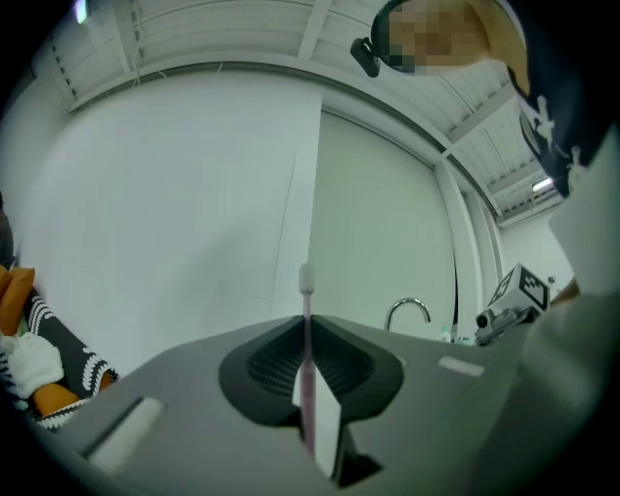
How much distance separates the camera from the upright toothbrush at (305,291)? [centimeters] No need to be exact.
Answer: About 10 centimeters.
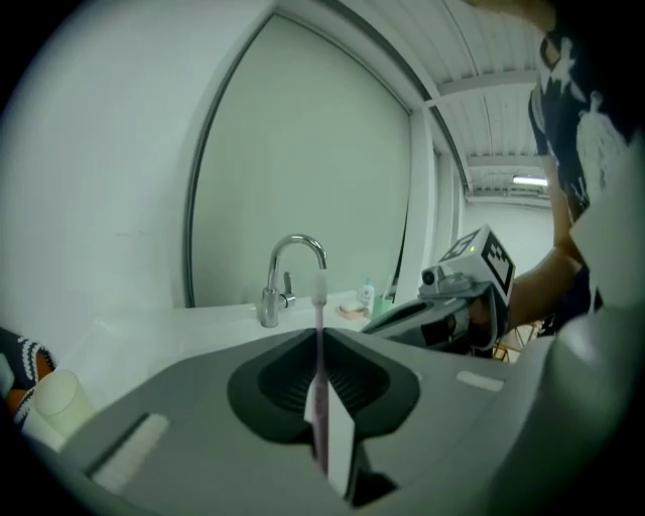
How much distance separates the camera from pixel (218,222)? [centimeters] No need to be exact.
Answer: About 46 centimeters.
